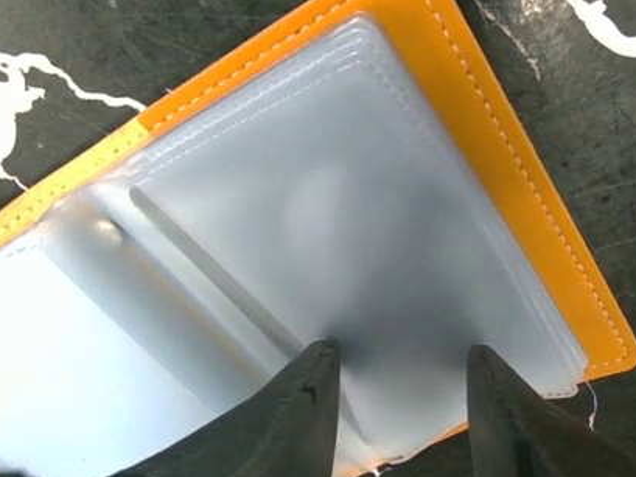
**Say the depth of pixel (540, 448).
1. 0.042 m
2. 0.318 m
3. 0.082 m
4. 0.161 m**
3

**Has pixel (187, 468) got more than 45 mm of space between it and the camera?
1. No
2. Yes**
2

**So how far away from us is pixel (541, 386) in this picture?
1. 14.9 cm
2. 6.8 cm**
1

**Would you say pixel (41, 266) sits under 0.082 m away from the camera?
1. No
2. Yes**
1

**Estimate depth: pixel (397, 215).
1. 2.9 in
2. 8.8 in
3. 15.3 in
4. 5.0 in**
4

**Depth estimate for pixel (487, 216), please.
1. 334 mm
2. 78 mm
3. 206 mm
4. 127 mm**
4

